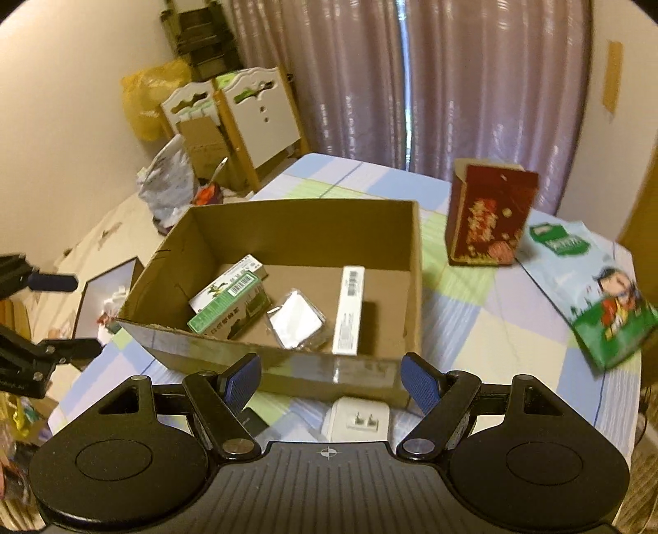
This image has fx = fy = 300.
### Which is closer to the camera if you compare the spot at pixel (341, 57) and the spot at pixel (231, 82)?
the spot at pixel (231, 82)

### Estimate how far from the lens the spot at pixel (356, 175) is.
24.8 in

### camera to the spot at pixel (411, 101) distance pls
47.9 in

